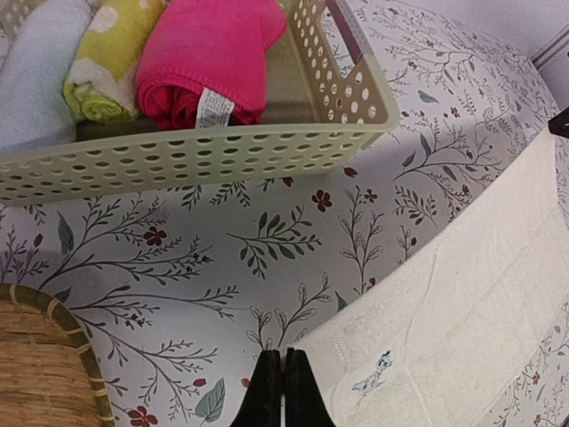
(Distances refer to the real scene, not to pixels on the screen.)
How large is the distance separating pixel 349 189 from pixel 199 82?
14.4 centimetres

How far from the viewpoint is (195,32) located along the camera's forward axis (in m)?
0.17

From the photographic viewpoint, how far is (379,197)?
25.1cm

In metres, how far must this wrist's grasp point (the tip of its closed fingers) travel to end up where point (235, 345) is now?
0.10

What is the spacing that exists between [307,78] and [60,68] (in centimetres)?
20.9

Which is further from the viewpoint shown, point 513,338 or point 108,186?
point 513,338

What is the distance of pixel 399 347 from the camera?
184 mm

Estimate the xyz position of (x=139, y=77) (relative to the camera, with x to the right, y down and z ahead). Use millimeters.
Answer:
(-92, -85, 169)

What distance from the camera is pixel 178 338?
0.583 feet

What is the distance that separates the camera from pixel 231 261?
0.20 meters

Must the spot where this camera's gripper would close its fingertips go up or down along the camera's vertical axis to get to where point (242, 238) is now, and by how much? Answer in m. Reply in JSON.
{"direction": "up", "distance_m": 0.031}

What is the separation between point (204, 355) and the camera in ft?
0.58

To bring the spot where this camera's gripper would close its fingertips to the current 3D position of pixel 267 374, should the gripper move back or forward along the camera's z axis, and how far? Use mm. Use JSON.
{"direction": "back", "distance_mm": 17}

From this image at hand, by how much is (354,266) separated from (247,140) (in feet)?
0.42

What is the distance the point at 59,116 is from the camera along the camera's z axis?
155 millimetres

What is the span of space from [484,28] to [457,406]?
0.67 meters

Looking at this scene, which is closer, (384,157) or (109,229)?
(109,229)

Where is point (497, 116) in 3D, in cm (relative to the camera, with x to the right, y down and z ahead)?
(32.0, -13.7, 35.7)

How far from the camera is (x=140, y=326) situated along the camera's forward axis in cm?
17.4

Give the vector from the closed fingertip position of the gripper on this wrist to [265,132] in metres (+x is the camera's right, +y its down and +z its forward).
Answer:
(-0.009, -0.090, 0.057)

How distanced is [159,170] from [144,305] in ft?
0.29

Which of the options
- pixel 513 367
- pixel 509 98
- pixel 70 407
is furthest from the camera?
pixel 509 98

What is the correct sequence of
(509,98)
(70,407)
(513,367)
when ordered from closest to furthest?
(70,407) → (513,367) → (509,98)

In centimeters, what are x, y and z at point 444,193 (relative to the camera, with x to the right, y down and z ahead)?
(16.4, -1.6, 27.4)

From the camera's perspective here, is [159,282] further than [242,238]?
No

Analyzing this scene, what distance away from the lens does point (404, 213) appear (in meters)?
0.25

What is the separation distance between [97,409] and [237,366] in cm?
9.5
